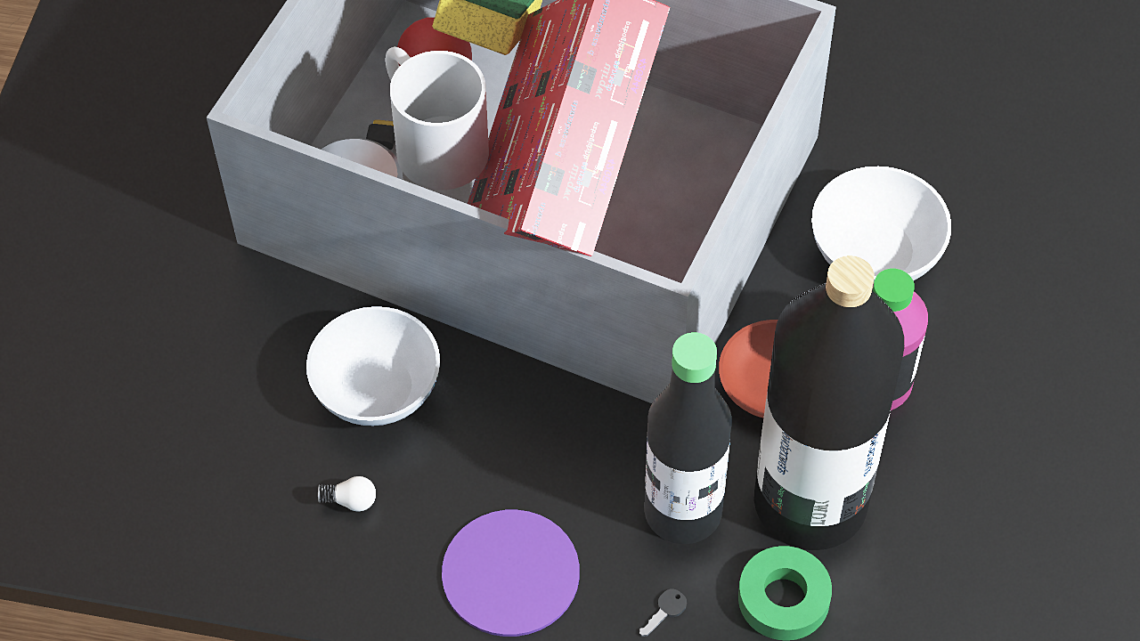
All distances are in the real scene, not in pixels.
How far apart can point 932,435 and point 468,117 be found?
0.439 meters

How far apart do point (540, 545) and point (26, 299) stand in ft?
1.576

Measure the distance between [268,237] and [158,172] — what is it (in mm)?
139

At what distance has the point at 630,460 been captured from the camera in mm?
1686

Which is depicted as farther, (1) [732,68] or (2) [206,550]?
(1) [732,68]

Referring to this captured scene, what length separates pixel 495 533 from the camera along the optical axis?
164.8 centimetres

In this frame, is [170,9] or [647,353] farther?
[170,9]

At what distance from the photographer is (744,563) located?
1637mm

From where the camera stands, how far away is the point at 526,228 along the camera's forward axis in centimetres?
156.7

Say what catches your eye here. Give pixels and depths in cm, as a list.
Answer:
- plug [382,133]: 184.2 cm
- bulb [349,493]: 164.5 cm

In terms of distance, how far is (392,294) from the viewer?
5.756 ft

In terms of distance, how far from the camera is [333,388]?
1713mm

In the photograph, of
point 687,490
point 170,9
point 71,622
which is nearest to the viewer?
point 687,490

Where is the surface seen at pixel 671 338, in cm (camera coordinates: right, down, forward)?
(7.6, 1.4, 162.1)

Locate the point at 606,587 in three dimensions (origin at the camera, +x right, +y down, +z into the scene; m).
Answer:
(0.027, 0.201, 1.628)

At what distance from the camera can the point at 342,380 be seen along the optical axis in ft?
5.650

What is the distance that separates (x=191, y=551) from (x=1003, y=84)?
0.802 m

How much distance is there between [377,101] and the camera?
187.5 centimetres
